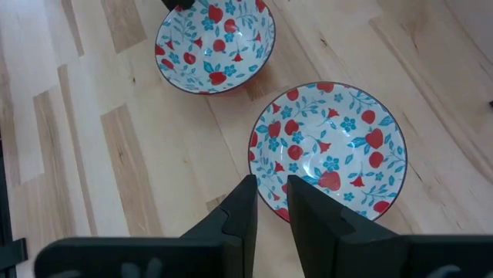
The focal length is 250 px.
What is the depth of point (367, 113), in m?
0.207
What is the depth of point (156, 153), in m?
0.282
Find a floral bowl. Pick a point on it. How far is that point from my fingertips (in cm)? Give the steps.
Where the fingertips would meet: at (271, 183), depth ≈ 10.9 cm
Floral bowl: at (326, 137), depth ≈ 24.0 cm
Ahead = object depth - fingertip depth = 24.0 - 10.9 = 13.1 cm
Right of the fingertips ≈ 6.5 cm
Down from the fingertips ≈ -2.1 cm
Total distance = √(ahead² + right² + down²) = √(13.1² + 6.5² + (-2.1)²) = 14.8 cm
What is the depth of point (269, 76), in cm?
28.0
